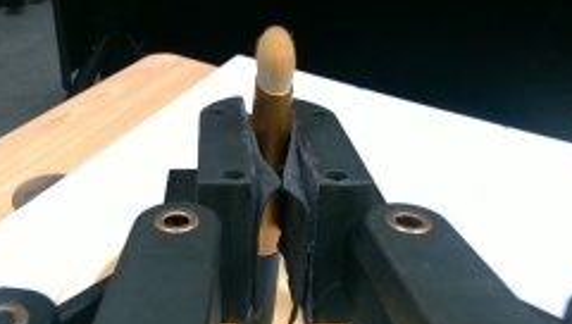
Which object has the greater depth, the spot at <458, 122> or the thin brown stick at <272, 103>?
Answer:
the spot at <458, 122>
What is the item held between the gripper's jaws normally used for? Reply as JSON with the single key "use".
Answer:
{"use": "applying paint or makeup"}
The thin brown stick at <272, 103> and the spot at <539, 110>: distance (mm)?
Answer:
867 mm
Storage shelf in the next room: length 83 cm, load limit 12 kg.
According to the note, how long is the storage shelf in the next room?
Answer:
The storage shelf is 83 cm long.
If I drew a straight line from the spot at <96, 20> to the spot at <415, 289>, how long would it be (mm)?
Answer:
1416 mm
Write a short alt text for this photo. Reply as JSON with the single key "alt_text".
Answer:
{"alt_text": "A black gripper holding a soft-bristled brush upright above a white surface"}
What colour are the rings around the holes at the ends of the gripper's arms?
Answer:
Copper or bronze
